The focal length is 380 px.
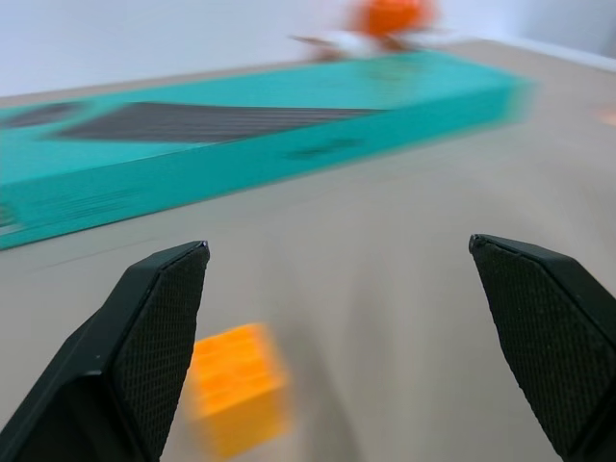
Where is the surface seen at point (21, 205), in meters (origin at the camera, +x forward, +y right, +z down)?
(0.240, -0.183, -0.017)

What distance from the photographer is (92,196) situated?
25.6 cm

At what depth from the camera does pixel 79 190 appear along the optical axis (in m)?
0.25

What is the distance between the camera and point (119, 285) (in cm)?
7.1

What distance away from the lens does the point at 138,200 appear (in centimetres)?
27.1

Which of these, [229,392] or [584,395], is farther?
[229,392]

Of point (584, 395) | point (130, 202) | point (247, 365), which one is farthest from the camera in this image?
point (130, 202)

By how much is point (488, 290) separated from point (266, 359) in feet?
0.27

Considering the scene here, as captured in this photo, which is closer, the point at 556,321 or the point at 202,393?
the point at 556,321

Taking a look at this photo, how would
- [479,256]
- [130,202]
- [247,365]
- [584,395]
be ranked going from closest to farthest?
[584,395]
[479,256]
[247,365]
[130,202]

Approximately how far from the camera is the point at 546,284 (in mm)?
70

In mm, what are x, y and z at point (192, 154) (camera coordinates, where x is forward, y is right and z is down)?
(267, -81, -55)

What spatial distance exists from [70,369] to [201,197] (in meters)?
0.24

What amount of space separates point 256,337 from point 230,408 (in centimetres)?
2.8

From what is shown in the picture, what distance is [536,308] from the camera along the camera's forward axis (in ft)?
0.24

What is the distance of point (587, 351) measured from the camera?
60 mm

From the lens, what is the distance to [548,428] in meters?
0.07

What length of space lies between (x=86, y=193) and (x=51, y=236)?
0.04 meters

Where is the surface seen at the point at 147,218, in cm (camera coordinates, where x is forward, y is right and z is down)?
(29.0, -12.2, -1.1)

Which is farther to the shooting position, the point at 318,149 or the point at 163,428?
the point at 318,149

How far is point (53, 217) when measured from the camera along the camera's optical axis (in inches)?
9.98

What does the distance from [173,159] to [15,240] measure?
11.6 centimetres

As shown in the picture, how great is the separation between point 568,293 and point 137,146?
269mm
